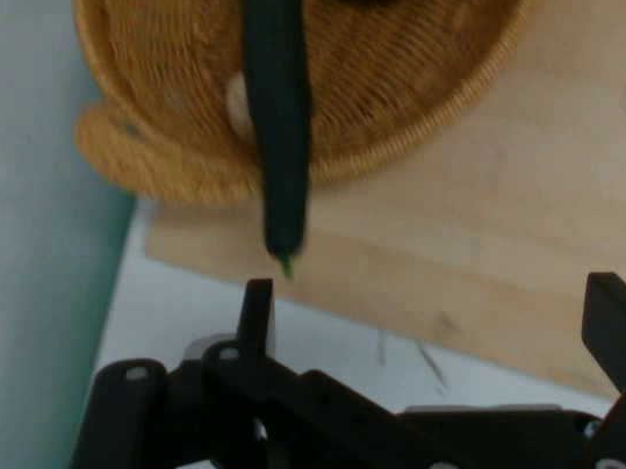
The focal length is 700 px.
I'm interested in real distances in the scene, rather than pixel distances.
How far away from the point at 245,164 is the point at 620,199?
0.200m

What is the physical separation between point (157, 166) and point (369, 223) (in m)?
0.134

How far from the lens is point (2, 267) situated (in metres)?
0.587

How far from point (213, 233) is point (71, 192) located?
25.7 centimetres

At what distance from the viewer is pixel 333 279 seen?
1.341ft

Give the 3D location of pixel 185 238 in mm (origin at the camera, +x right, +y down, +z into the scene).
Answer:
(-81, 3, 444)

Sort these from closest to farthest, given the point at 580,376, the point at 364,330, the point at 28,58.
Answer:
the point at 580,376
the point at 364,330
the point at 28,58

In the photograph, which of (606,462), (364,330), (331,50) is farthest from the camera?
(331,50)

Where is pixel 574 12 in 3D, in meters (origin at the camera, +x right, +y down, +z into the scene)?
(0.150, -0.128, 0.405)

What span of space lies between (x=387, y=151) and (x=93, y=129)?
144 millimetres

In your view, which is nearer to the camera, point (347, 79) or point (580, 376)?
point (580, 376)

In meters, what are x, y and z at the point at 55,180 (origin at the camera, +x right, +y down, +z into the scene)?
(-0.227, -0.048, 0.621)

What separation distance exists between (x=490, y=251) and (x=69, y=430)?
489 mm

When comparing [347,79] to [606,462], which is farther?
[347,79]

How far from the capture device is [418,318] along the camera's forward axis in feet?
1.293

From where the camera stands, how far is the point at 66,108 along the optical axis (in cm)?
61.5

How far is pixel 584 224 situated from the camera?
380mm

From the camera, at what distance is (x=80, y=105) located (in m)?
0.629

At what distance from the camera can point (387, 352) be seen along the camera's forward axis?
1.300ft

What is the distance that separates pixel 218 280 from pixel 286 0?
0.562ft

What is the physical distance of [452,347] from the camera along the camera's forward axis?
1.272 ft

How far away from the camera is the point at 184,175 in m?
0.332

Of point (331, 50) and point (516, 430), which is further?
point (331, 50)
